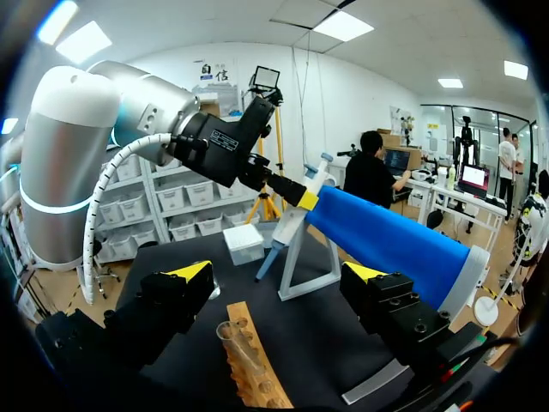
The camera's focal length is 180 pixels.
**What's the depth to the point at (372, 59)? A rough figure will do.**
220 centimeters

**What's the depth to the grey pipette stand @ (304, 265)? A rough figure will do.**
49 centimeters

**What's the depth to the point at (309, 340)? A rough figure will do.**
26 centimeters

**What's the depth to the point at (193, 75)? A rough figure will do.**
171 centimeters

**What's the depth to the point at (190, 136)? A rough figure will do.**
16 centimeters

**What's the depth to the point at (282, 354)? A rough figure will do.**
24 centimeters

